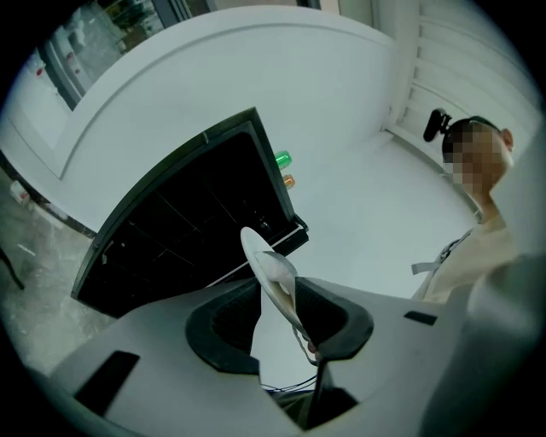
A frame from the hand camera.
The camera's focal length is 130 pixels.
- What depth does the camera see the spot at (x=310, y=136) at? Reply in plain English.
- Looks like 65.6 cm.
- For this image, is the camera closer to the spot at (x=380, y=206) or not, when compared with the spot at (x=386, y=284)? (Y/N)
- N
- Which is closest to the camera between the spot at (x=282, y=98) and the spot at (x=261, y=142)? Reply in plain English.
- The nearer one is the spot at (x=261, y=142).
- How long would a straight line from the spot at (x=261, y=142) to the spot at (x=310, y=136) be? Reply in plain English.
- Approximately 56.8 cm.
- How far away from the viewer does the spot at (x=351, y=283) sit? Reply in plain English.
- It's 62.3 cm away.
- What depth would a depth sensor at the camera report for the spot at (x=322, y=218)? Reply in plain English.
- About 82.8 cm.
- Next, the distance between the spot at (x=322, y=218) and the spot at (x=380, y=206). Reply in plain English.
- roughly 46.8 cm
